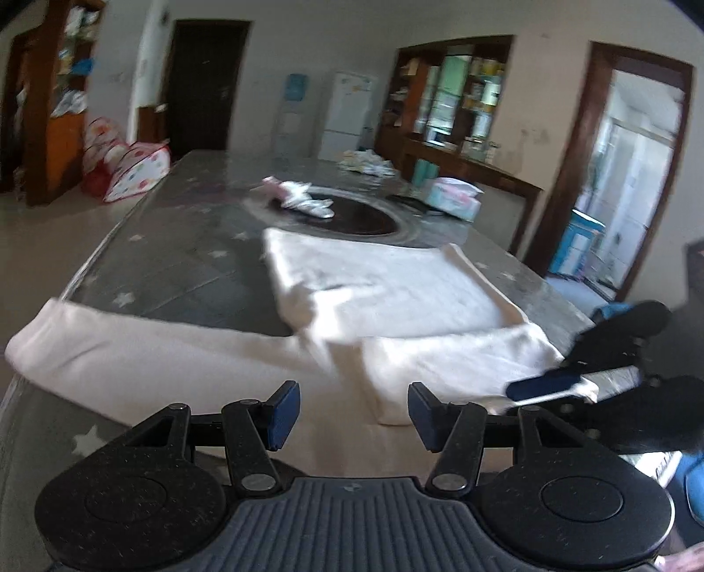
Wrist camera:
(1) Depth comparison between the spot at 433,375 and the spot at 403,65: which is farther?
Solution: The spot at 403,65
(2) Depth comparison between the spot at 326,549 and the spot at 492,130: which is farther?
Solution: The spot at 492,130
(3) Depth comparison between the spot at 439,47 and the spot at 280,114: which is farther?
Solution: The spot at 280,114
